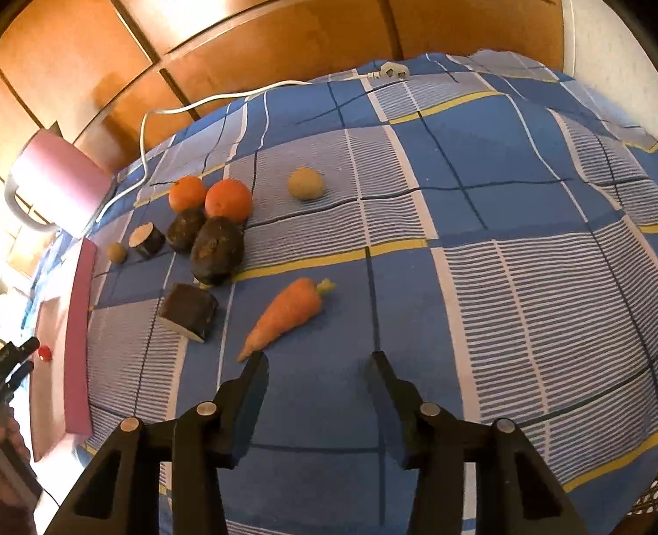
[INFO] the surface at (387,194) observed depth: 179 mm.
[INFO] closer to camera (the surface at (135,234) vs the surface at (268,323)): The surface at (268,323).
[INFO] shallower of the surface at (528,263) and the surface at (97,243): The surface at (528,263).
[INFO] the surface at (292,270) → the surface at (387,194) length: 83 mm.
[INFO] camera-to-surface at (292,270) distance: 165 mm.
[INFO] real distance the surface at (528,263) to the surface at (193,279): 231 mm.
